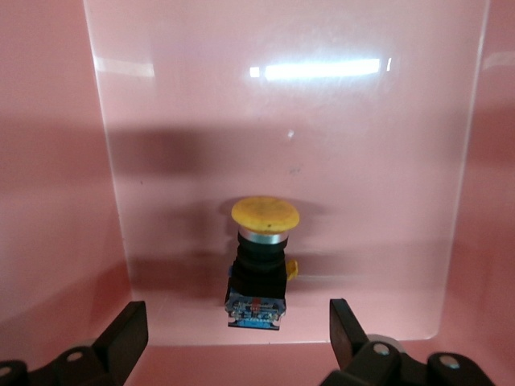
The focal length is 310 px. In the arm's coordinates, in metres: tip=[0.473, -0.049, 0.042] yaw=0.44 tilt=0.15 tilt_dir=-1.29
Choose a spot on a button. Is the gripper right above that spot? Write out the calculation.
Button: at (261, 260)
Spot straight below the gripper: (241, 285)
Error right in the image: about 0.012 m
Error up in the image: about 0.014 m
Image right, in the arm's axes = (cos(yaw), sin(yaw)) = (cos(0.44), sin(0.44)) = (0.905, 0.426)
Image up, in the arm's axes = (-sin(yaw), cos(yaw)) = (-0.426, 0.905)
Move = error right * image right + error up * image up = 0.012 * (0.905, 0.426) + 0.014 * (-0.426, 0.905) = (0.005, 0.018) m
New position = tip + move = (0.473, -0.049) + (0.005, 0.018) = (0.478, -0.031) m
Distance to move = sqrt(0.005^2 + 0.018^2) = 0.019 m
Lined up (within 0.02 m)? 0.019 < 0.02, so yes
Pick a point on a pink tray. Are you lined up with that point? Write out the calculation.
Pink tray: at (65, 202)
Spot straight below the gripper: (241, 285)
Error right in the image: about -0.088 m
Error up in the image: about 0.056 m
Image right, in the arm's axes = (cos(yaw), sin(yaw)) = (cos(0.44), sin(0.44)) = (0.905, 0.426)
Image up, in the arm's axes = (-sin(yaw), cos(yaw)) = (-0.426, 0.905)
Move = error right * image right + error up * image up = -0.088 * (0.905, 0.426) + 0.056 * (-0.426, 0.905) = (-0.103, 0.013) m
New position = tip + move = (0.473, -0.049) + (-0.103, 0.013) = (0.370, -0.036) m
Distance to move = sqrt((-0.103)^2 + 0.013^2) = 0.104 m
Lined up (within 0.02 m)? 0.104 >= 0.02, so no
